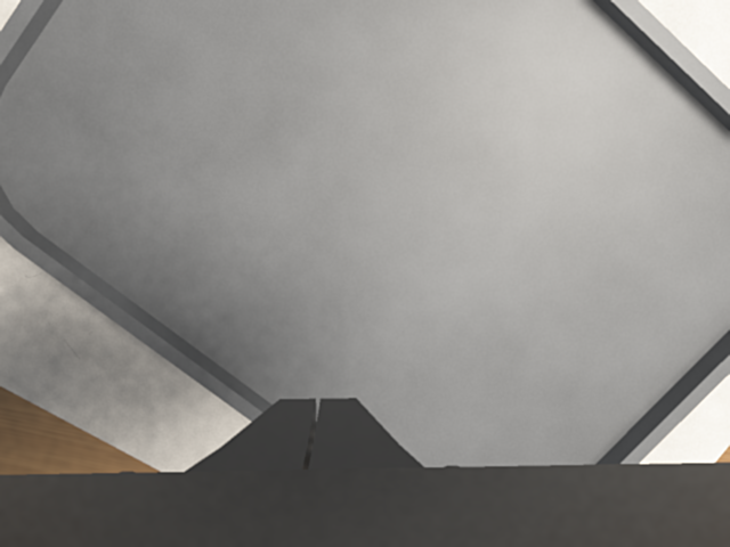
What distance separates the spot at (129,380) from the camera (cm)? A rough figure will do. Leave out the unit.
25
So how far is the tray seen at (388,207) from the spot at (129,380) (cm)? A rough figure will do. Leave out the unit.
12
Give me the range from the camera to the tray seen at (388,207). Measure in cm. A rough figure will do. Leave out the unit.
23
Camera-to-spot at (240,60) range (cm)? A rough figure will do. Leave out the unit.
22
